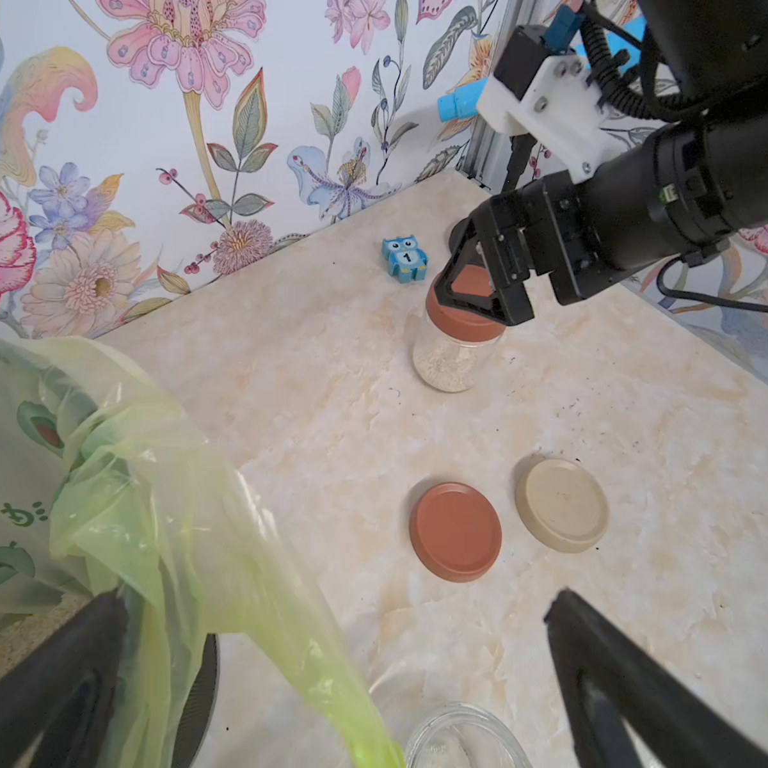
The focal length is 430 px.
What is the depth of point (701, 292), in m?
0.610
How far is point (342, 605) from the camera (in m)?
0.377
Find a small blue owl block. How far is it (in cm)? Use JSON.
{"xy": [406, 257], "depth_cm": 59.9}
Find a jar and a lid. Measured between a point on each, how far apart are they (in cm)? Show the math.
Jar: at (457, 337), depth ≈ 42.1 cm
Lid: at (454, 521), depth ≈ 40.1 cm
Gap across the image ≈ 16.2 cm
Depth gap = 42.1 - 40.1 = 2.0 cm
Distance = sqrt(gap across the image^2 + depth gap^2) = sqrt(16.2^2 + 2.0^2) = 16.3 cm
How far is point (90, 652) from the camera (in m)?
0.081
